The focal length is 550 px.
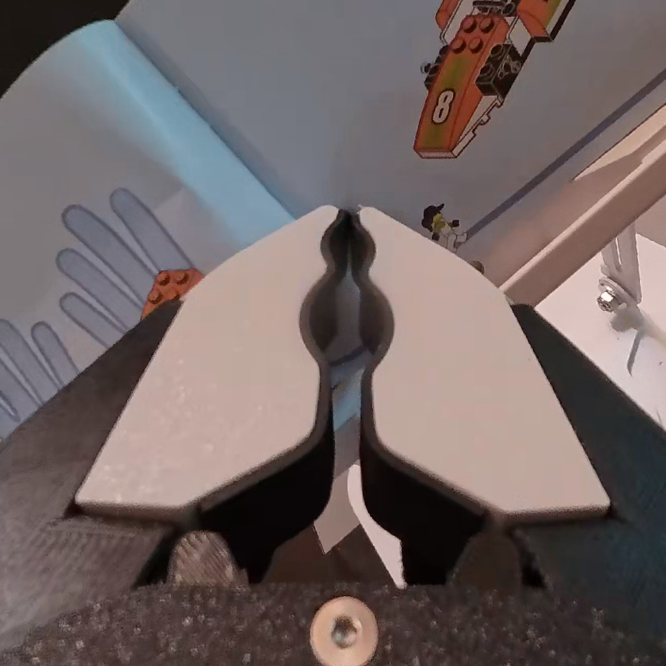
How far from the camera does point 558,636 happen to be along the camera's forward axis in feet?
0.174

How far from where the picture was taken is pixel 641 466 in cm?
7.1

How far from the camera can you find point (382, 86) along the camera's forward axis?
130 mm

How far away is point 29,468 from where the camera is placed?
71 millimetres

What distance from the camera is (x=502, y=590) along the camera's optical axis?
0.057 m

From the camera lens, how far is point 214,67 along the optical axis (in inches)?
4.91

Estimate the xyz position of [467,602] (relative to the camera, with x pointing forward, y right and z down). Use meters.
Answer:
(0.055, 0.013, 0.024)

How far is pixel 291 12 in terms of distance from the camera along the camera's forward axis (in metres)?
0.122

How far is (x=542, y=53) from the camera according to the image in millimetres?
129

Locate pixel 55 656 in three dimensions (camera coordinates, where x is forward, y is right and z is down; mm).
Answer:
(53, -23, 26)

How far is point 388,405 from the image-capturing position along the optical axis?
0.257 feet

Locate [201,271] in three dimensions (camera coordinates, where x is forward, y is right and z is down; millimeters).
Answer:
(129, -30, -16)
